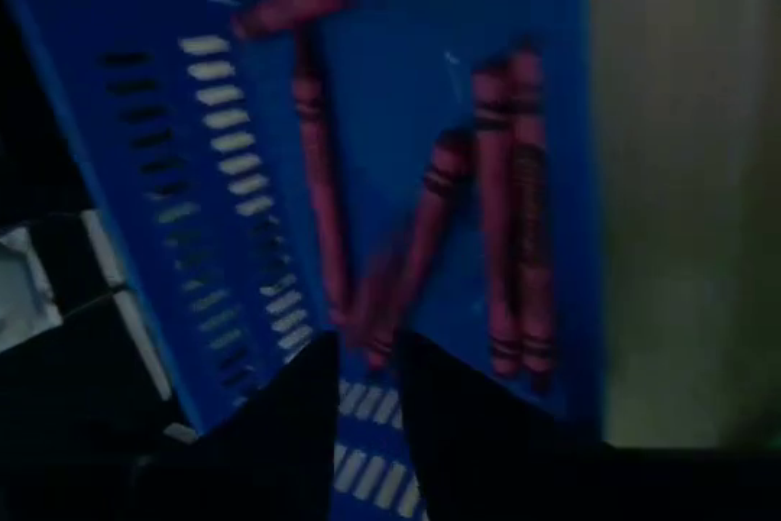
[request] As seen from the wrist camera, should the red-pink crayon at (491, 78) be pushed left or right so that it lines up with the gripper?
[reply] left
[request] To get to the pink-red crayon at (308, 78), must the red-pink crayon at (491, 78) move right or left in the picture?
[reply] left
